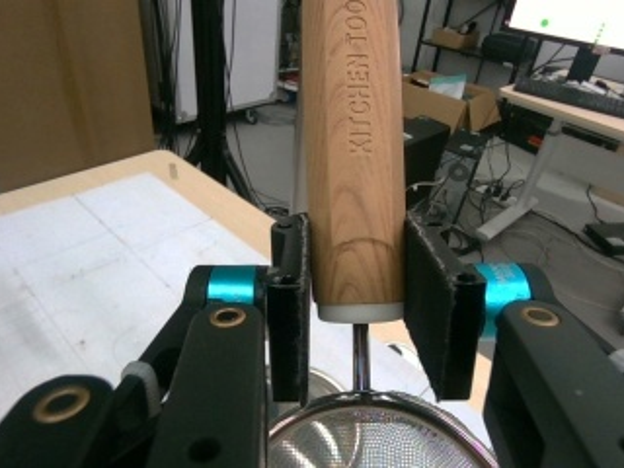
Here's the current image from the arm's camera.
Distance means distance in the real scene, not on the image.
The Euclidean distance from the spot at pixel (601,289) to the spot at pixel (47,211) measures 69.5 in.
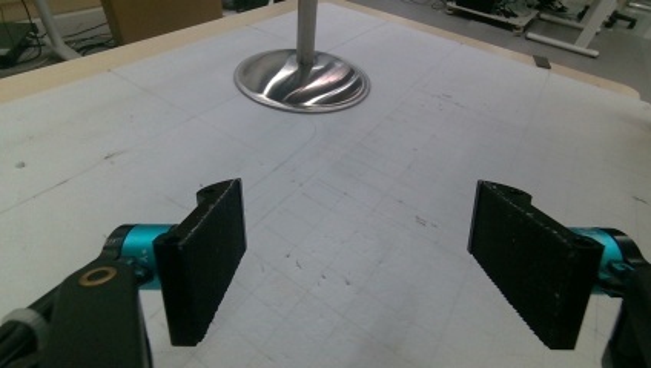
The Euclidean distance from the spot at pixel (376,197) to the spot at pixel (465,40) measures 16.6 in.
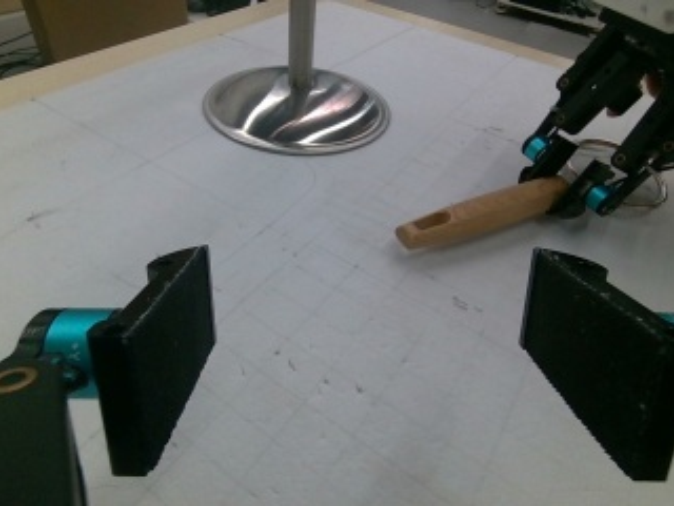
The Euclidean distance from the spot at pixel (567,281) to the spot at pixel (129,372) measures 3.2 in.
